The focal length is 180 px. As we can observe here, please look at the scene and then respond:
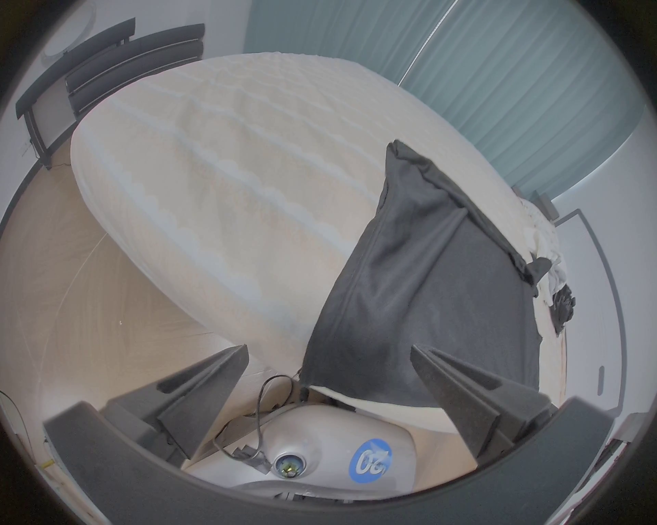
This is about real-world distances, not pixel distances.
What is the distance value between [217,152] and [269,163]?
56mm

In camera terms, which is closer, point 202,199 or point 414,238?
point 202,199

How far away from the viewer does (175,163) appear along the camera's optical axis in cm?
12.0

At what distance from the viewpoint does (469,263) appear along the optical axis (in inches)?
8.35

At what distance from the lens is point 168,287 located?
0.336 ft

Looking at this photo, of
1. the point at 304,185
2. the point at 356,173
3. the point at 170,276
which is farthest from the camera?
the point at 356,173

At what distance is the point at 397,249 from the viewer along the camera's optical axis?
163 mm

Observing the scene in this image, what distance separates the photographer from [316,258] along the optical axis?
13.8cm

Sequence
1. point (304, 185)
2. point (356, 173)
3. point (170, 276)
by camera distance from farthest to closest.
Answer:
1. point (356, 173)
2. point (304, 185)
3. point (170, 276)

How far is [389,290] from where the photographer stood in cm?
14.5

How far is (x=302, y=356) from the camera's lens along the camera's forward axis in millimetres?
115

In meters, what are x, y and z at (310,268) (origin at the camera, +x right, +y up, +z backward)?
(-0.013, -0.005, -0.133)

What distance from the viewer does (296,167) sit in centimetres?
17.0

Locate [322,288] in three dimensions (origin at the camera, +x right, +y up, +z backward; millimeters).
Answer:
(-4, -20, -131)

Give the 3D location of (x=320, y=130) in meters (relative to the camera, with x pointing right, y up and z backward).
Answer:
(-0.011, 0.185, -0.214)

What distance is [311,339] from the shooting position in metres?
0.114

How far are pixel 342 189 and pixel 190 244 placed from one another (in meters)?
0.149

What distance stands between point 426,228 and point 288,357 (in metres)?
0.200

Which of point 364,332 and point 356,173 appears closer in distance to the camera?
point 364,332

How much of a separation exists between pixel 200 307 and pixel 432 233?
0.805ft

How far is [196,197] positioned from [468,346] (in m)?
0.309

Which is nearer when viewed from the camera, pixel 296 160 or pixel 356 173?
pixel 296 160

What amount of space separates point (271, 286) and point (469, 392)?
120 millimetres
